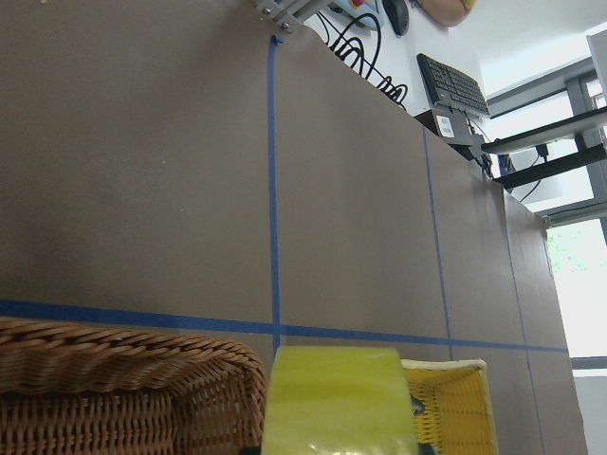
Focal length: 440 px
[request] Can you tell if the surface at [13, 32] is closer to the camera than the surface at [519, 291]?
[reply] Yes
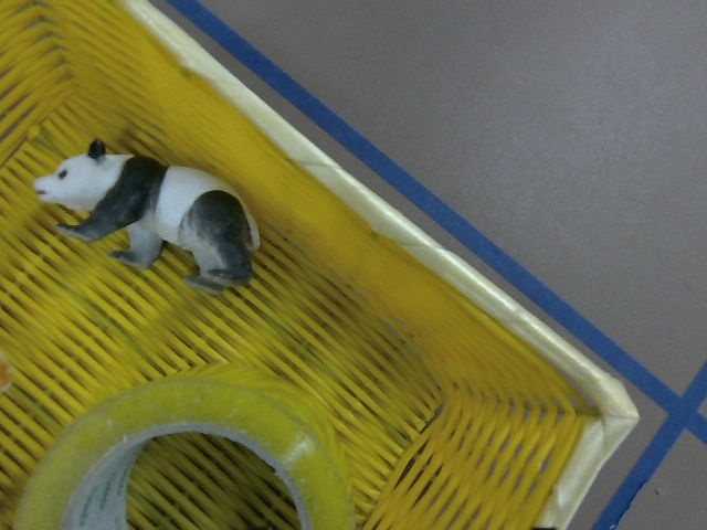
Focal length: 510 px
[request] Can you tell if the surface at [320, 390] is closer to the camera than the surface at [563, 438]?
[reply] No
